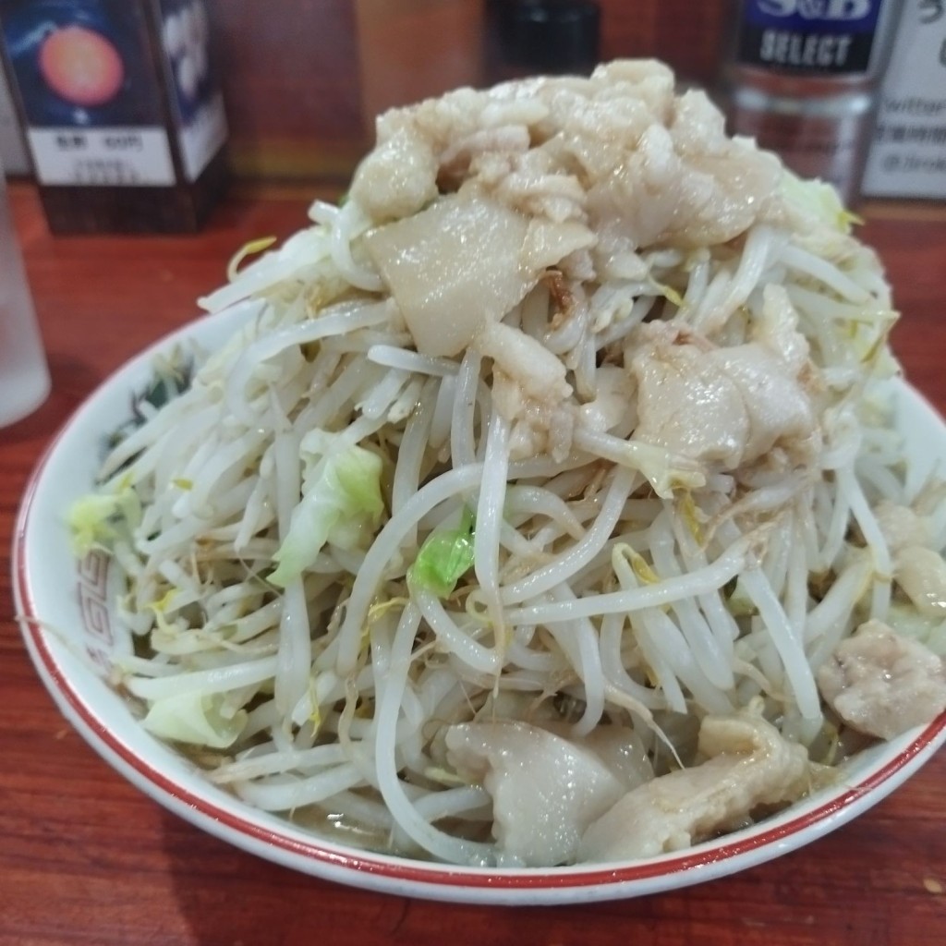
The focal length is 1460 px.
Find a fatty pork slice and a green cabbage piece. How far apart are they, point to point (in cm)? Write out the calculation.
Fatty pork slice: pixel (703, 792), depth ≈ 31.9 cm
Green cabbage piece: pixel (330, 502), depth ≈ 33.5 cm
Offset in the image plane ≈ 10.4 cm
Depth offset = 33.5 − 31.9 = 1.6 cm
Total distance = √(offset in the image plane² + depth offset²) = √(10.4² + 1.6²) = 10.5 cm
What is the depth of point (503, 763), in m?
0.33
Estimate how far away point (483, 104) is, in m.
0.36
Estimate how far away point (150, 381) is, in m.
0.44
